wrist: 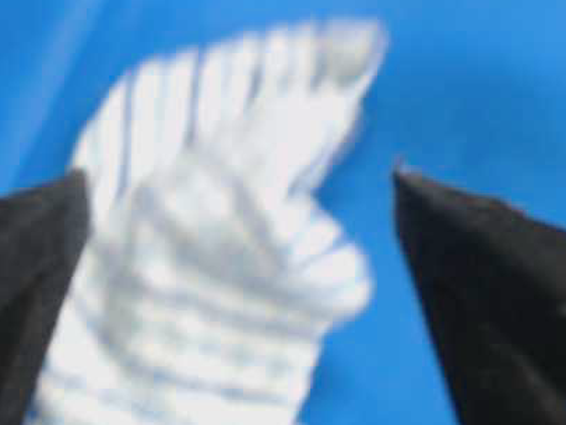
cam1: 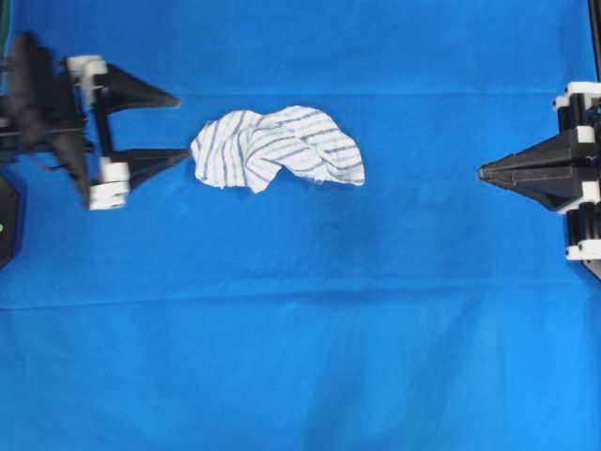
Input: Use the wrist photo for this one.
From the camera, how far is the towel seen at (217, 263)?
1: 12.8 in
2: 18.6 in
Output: 1
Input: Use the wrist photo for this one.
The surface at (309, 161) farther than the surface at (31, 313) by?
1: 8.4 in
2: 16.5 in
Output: 1
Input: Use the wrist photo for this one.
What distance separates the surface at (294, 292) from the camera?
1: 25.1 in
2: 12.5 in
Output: 2
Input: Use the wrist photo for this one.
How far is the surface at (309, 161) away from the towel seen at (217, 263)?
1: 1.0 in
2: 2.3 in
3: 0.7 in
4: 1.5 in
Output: 2
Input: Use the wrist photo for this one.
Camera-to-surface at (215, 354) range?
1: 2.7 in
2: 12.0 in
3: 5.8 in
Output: 2
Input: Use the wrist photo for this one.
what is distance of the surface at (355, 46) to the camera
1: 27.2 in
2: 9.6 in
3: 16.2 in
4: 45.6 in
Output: 3
